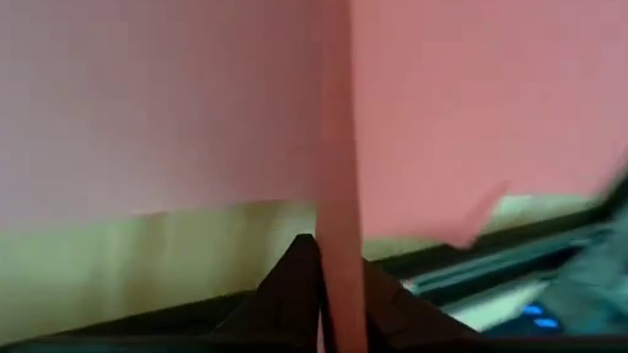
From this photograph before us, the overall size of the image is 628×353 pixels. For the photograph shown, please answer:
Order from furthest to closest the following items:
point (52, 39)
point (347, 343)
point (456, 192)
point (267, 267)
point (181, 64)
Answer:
point (456, 192)
point (267, 267)
point (181, 64)
point (52, 39)
point (347, 343)

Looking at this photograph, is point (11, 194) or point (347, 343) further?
point (11, 194)

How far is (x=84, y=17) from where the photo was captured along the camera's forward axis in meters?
0.101

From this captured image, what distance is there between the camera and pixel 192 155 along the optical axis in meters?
0.143

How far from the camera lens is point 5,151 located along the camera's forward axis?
0.357ft

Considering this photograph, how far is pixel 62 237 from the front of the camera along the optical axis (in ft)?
0.441

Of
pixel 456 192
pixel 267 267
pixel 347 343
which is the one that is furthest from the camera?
pixel 456 192

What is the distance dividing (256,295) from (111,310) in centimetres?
13.3

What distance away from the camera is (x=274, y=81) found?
14.2 cm

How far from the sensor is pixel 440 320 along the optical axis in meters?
0.064

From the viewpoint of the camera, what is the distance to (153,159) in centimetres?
13.5

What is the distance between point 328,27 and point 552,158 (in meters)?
0.233

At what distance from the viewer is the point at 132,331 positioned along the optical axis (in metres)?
0.172

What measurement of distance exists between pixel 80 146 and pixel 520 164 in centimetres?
26.6

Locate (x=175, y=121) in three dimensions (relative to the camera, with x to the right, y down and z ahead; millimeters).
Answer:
(-47, -19, 131)

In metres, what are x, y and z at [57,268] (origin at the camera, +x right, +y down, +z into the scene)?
(-0.096, 0.034, 0.141)

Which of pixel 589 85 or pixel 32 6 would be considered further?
pixel 589 85

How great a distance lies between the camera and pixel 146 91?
4.74 inches

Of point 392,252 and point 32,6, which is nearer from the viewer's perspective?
point 32,6

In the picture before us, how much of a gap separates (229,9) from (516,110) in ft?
0.605

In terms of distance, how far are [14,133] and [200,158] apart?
0.058 m

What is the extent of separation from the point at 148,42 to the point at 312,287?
0.086 m

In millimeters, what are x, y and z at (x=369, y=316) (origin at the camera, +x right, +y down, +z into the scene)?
(9, 23, 65)
